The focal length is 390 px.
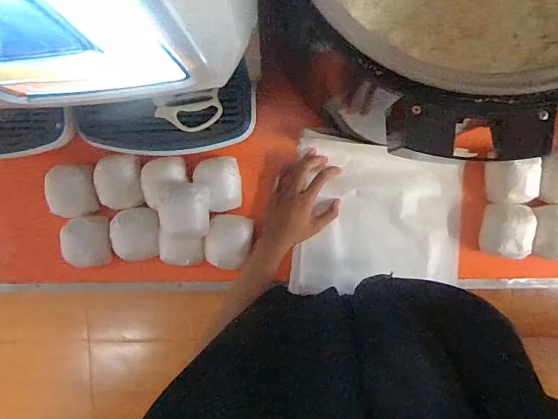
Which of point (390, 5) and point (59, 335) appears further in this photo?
point (59, 335)

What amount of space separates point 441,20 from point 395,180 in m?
0.256

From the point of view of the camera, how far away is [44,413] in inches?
69.80

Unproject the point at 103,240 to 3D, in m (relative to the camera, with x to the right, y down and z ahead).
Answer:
(-0.287, 0.051, 0.629)

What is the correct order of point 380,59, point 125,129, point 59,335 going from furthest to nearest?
point 59,335, point 125,129, point 380,59

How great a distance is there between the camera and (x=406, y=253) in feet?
2.069

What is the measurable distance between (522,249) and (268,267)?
1.248 feet

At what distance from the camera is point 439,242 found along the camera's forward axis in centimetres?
62.8

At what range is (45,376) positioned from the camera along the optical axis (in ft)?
5.600

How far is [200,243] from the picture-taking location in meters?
0.605

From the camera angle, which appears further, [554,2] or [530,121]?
[554,2]

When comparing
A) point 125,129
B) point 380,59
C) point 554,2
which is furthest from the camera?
point 125,129

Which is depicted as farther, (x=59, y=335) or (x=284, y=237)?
(x=59, y=335)

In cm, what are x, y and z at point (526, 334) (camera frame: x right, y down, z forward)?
(98.8, 49.9, 155.1)

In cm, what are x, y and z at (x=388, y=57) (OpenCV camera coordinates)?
(8.8, -12.3, 31.3)

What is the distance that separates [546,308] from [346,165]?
140.4 cm

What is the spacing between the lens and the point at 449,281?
624 mm

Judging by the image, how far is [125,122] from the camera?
0.577 meters

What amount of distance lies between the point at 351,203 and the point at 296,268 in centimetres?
14.1

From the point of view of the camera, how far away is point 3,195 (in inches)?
28.67

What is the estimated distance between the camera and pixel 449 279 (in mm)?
625

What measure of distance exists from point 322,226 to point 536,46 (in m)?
0.356

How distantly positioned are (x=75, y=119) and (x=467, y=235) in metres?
0.719
